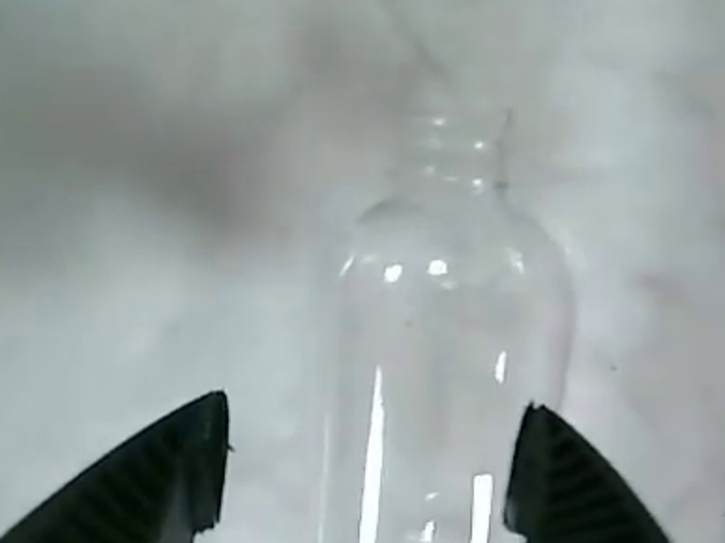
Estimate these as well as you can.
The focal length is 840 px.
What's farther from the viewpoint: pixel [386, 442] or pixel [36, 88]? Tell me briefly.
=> Farther: pixel [386, 442]
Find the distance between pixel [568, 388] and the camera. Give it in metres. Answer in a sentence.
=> Pixel [568, 388] sits about 0.171 m away.
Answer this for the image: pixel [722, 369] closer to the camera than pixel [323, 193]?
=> no
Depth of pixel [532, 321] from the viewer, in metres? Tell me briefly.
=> Depth: 0.166 m.
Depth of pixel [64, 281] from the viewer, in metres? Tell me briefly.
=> Close to 0.147 m.
